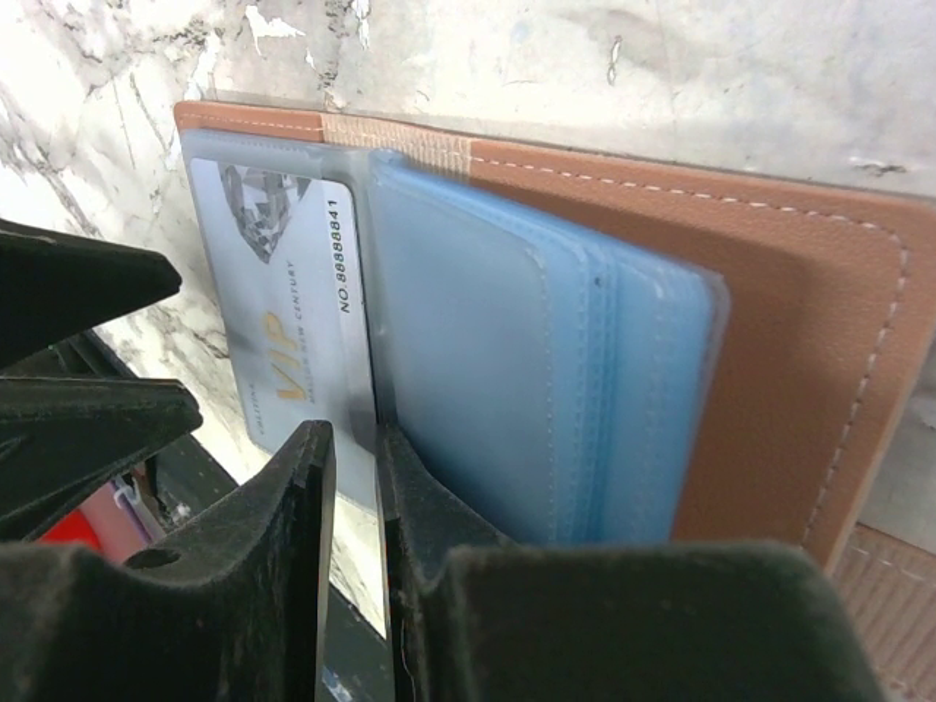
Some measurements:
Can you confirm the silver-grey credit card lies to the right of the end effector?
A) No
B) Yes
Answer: A)
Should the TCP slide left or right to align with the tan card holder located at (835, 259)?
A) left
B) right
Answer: B)
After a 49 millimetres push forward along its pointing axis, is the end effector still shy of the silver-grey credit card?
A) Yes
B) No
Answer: B)
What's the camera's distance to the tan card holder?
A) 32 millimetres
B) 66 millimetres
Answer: B)
